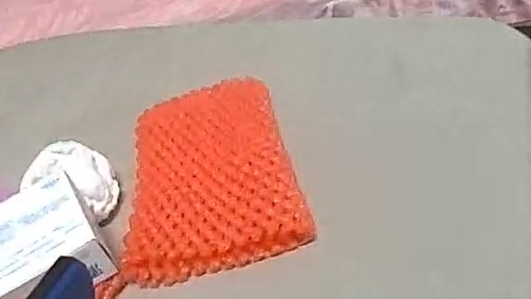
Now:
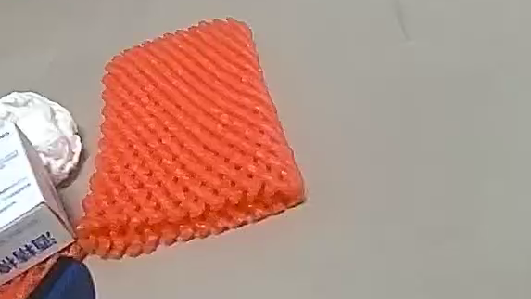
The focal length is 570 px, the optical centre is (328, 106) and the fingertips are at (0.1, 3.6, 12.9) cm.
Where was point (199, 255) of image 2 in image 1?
[225, 286]
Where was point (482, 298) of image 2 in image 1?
out of view
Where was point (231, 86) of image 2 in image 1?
[250, 139]
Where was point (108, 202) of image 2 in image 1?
[147, 239]
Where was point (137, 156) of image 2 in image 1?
[170, 200]
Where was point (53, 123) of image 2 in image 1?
[94, 170]
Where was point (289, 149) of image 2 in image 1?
[302, 194]
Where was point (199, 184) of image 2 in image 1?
[225, 224]
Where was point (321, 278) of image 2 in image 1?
out of view
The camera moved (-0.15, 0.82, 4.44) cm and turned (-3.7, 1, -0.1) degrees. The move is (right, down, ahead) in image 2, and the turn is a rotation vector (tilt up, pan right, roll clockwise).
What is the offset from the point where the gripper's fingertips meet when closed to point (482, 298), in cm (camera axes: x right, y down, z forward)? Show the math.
Same point in image 1: out of view, so can't triangulate
Depth by eye ≈ 19.8 cm
Right of the camera ≈ 5.7 cm
Down from the camera ≈ 7.1 cm
Offset = (right, down, depth) - fingertips = (5.7, 7.1, 19.8) - (0.1, 3.6, 12.9) = (5.6, 3.5, 6.9) cm
Between the fingers? no
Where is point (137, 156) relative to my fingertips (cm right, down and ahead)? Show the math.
Same point in image 1: (170, 200)
Lens distortion: too large to triangulate
Depth by eye ≈ 25.8 cm
Right of the camera ≈ -9.0 cm
Down from the camera ≈ 2.4 cm
Offset = (right, down, depth) - fingertips = (-9.0, 2.4, 25.8) - (0.1, 3.6, 12.9) = (-9.1, -1.2, 12.9) cm
Between the fingers? no
